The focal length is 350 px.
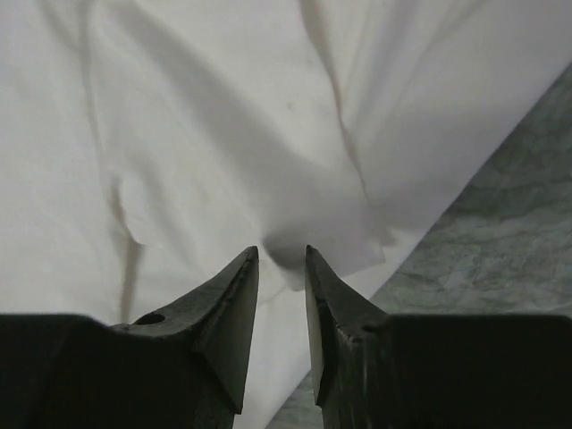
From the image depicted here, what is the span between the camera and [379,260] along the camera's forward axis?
181mm

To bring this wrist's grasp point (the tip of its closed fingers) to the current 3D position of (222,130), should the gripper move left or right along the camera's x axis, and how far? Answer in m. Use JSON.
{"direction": "left", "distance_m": 0.029}

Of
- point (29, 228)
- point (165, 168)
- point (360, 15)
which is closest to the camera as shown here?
point (360, 15)

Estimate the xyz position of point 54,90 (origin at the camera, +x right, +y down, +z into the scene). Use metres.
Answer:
(-0.136, -0.069, 0.197)

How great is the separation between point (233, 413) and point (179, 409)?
0.144 feet

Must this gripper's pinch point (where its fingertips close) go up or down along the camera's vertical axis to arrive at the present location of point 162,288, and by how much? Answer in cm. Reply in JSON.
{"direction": "down", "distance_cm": 3.4}

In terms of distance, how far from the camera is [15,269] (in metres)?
0.28

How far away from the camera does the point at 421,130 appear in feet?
0.51

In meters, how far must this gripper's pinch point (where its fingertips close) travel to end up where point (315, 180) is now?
0.04

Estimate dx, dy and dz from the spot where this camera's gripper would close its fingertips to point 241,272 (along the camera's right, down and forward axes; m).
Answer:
(-0.011, 0.001, -0.036)

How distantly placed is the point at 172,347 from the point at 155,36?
0.527ft

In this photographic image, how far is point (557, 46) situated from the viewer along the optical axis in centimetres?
12.9

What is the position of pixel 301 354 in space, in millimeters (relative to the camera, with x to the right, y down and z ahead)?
(6, 95, 236)

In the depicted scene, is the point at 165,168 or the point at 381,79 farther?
the point at 165,168

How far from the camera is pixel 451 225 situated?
17.1 cm

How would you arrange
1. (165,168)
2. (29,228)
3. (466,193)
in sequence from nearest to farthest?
(466,193), (165,168), (29,228)

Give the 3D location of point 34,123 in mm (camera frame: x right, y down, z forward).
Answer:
(-157, -54, 211)

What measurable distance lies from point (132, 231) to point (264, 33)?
0.14 m

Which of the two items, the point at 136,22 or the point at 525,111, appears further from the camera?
the point at 136,22

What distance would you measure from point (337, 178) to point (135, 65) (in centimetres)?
11.4

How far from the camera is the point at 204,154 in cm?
17.9

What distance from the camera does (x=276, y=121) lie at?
165 mm

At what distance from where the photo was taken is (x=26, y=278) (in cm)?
28.4

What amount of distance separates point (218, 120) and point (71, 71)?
92 mm

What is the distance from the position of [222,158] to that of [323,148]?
5.1cm

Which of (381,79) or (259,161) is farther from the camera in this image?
(259,161)

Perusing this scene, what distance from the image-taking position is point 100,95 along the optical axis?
18.8 centimetres
